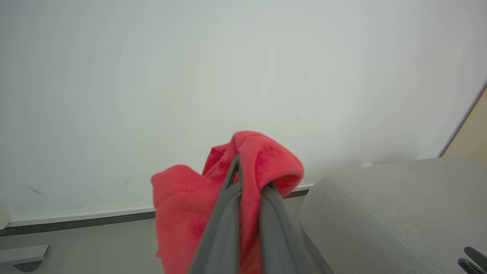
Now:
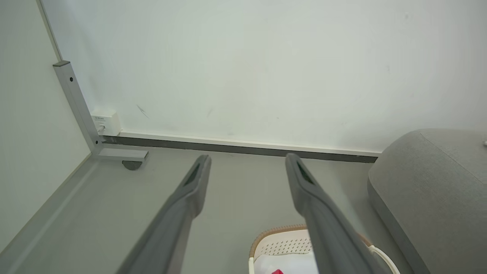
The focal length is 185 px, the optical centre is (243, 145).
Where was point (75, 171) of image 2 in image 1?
out of view
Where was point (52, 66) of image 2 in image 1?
out of view
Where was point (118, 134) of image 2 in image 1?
[8, 224]
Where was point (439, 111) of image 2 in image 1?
[345, 145]
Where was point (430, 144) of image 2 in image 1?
[340, 190]
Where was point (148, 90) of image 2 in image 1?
[41, 169]
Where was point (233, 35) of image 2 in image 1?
[143, 103]
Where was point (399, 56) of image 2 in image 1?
[305, 108]
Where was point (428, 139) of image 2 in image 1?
[338, 185]
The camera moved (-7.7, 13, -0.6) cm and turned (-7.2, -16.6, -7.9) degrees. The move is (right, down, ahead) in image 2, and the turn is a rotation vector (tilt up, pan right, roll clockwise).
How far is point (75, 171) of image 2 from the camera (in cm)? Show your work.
Match in image 1: out of view, so can't triangulate
Depth by eye ≈ 57.6 cm
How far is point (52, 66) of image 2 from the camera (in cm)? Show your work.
Match in image 1: out of view, so can't triangulate
Depth by eye ≈ 46.6 cm
